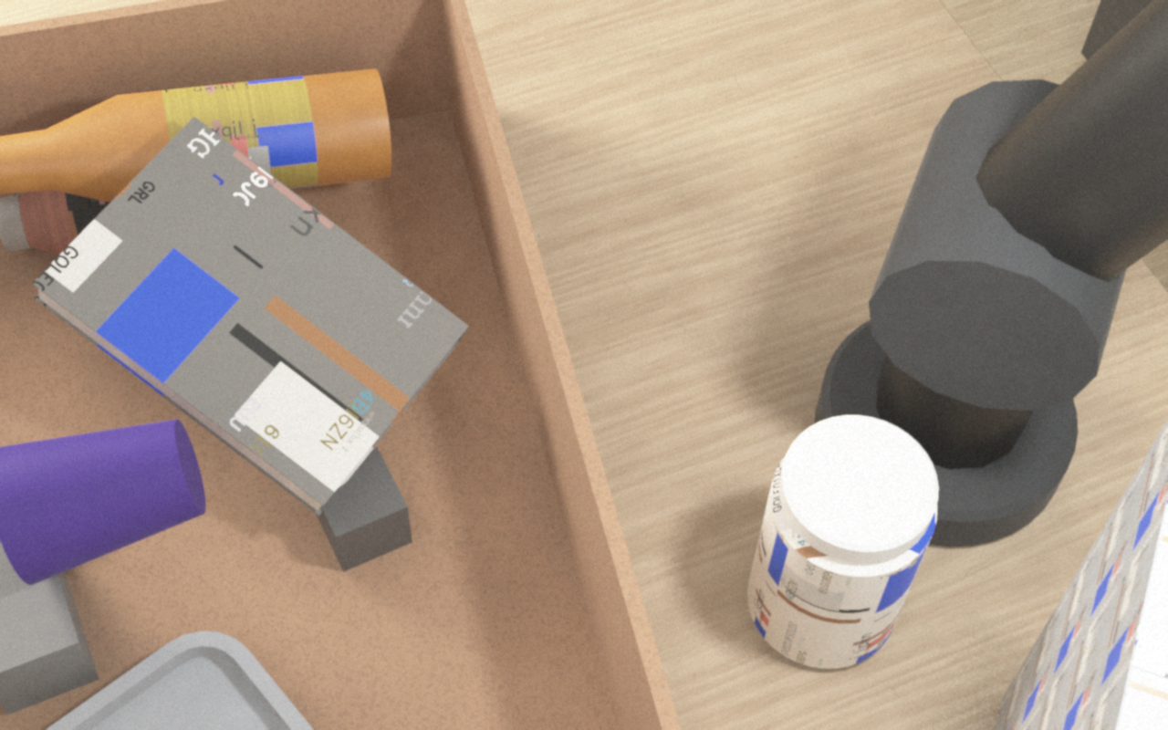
The z-distance from the camera to the cup at 94,495 is 29.9 inches.
The z-distance from the camera to the point at 811,599 is 30.5 inches.
The z-distance from the camera to the jar at 841,540 is 28.8 inches.
The z-distance from the camera to the book at 251,313 is 32.9 inches.
The z-distance from the camera to the block at 366,515 is 32.7 inches.
The z-distance from the camera to the point at 50,704 is 32.0 inches.
The Euclidean distance from the cup at 94,495 to the jar at 841,540 measures 13.1 inches.
